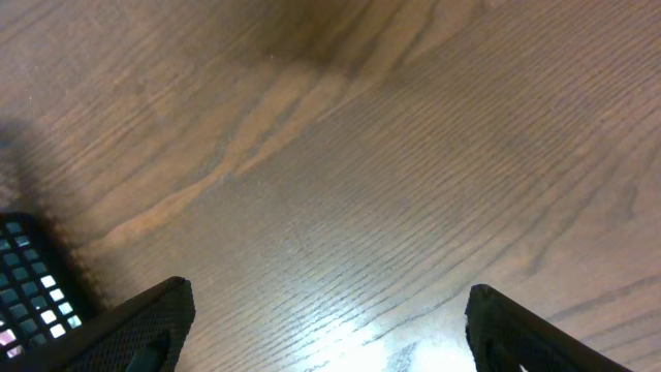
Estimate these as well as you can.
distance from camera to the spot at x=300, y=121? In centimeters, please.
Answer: Depth: 25.3 centimeters.
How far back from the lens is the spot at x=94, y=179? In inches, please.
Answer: Somewhere near 10.7 inches.
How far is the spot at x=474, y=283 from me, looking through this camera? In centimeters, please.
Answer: Somewhere near 24.8 centimeters.
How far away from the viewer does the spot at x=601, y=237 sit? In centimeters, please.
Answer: 23.8 centimeters.
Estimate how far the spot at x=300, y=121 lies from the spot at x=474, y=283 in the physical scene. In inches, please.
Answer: Close to 7.0 inches.
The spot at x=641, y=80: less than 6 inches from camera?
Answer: No.
